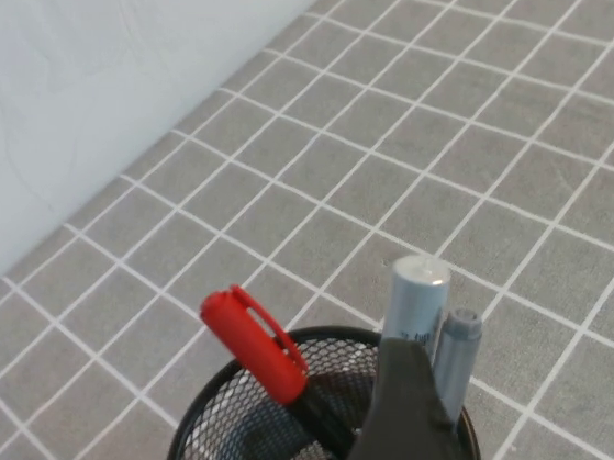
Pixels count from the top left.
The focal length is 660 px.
- red pen cap pixel: <256, 344>
